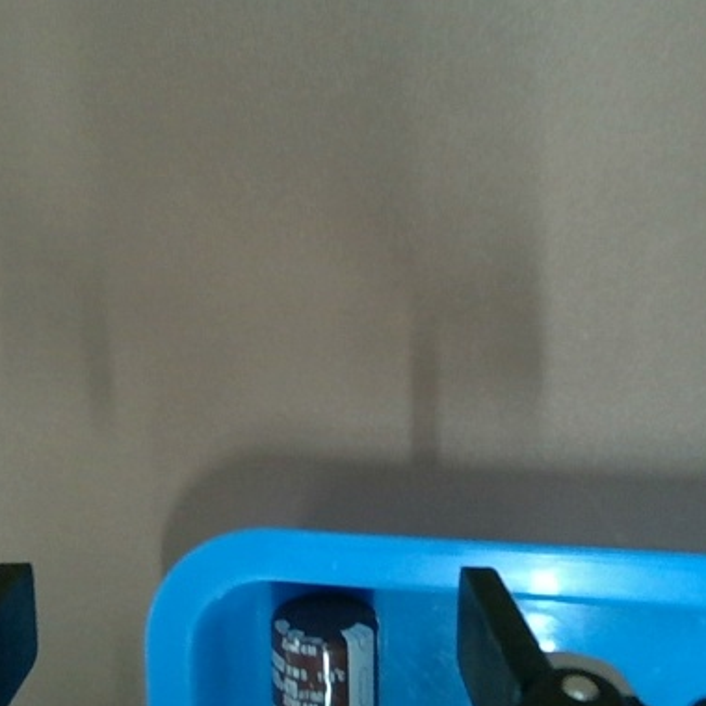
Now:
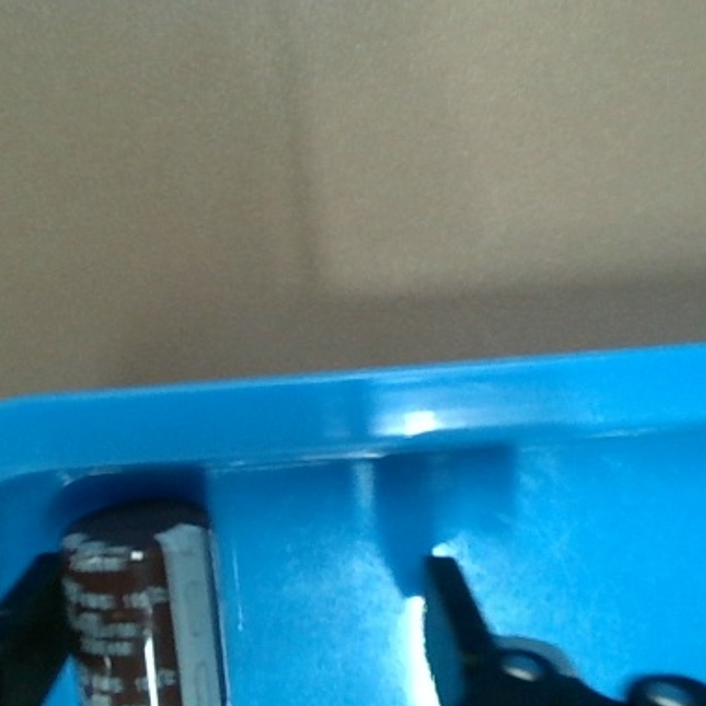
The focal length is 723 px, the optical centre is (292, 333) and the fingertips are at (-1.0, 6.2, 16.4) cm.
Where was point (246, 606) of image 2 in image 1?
[399, 690]
